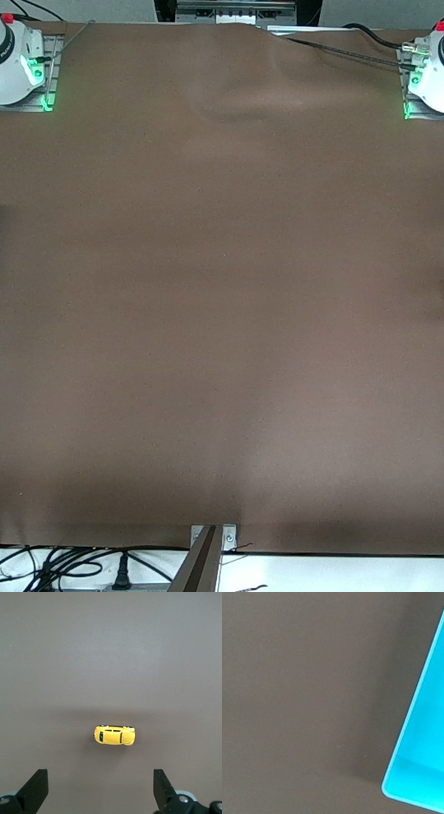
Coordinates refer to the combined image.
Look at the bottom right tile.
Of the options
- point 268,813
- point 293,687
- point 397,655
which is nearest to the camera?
point 397,655

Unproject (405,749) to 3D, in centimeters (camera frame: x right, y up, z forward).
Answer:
(10.7, -6.9, 58.3)

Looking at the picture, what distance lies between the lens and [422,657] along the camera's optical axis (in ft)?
1.77

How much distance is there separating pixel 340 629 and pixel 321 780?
0.767 feet

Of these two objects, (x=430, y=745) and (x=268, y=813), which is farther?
(x=268, y=813)

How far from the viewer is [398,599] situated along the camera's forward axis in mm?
522

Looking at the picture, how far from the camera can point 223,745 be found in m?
0.64

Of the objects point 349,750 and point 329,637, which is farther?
point 349,750

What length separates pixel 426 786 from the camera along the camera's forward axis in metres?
0.53

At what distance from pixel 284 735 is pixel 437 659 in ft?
0.83

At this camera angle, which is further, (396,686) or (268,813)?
(268,813)

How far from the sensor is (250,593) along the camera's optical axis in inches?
22.08

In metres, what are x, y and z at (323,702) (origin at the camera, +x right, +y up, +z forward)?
(-0.012, 0.001, 0.588)

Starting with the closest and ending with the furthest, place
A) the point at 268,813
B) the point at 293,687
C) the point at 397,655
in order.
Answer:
1. the point at 397,655
2. the point at 293,687
3. the point at 268,813

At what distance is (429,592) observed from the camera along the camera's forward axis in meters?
0.51

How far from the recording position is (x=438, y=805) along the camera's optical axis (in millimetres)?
491

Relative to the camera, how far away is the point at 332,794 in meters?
0.63

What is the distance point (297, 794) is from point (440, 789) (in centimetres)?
22.8

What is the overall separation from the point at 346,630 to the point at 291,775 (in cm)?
24.0

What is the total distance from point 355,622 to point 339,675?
7.9 cm

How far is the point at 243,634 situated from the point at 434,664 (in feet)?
0.89

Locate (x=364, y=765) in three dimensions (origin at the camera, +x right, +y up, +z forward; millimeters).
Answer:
(48, -93, 605)

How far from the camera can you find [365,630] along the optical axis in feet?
1.78
